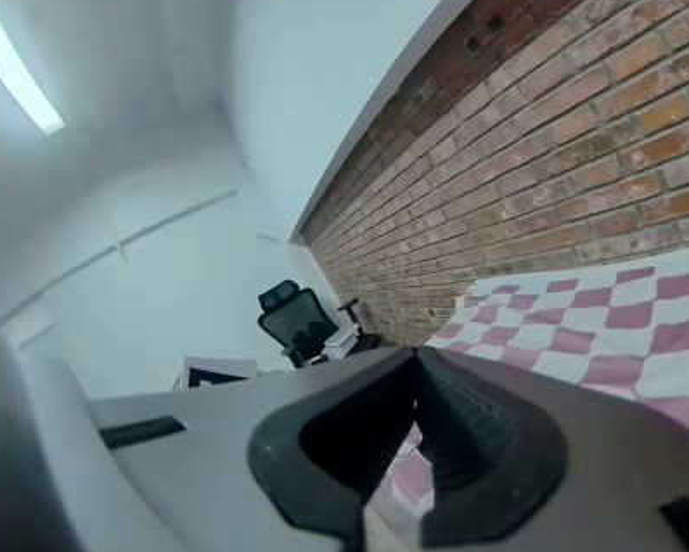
What's the range from the camera to the spot at (405, 56)?
Options: 10.9 cm | 98.6 cm | 22.8 cm | 47.4 cm
47.4 cm
Estimate the distance between the camera and the spot at (518, 16).
Options: 16.4 cm | 28.3 cm
28.3 cm
which is nearer, the spot at (573, 281) or the spot at (189, 142)
Options: the spot at (573, 281) | the spot at (189, 142)
the spot at (573, 281)
